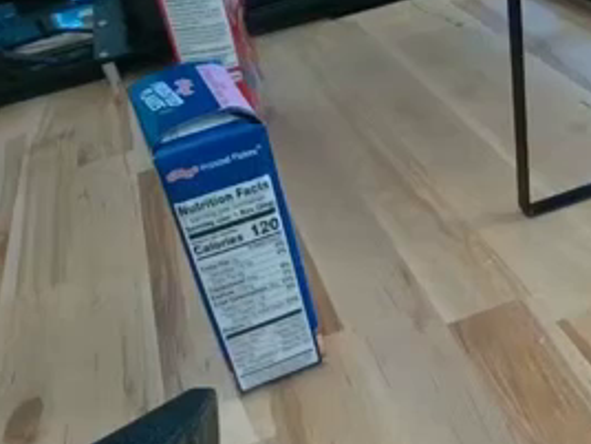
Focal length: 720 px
width (the blue box at pixel (203, 133)) (inches) = 1.6
max dimension of the blue box at pixel (203, 133) (inches) = 5.3
distance from camera to the blue box at pixel (203, 133) (inches) = 9.7
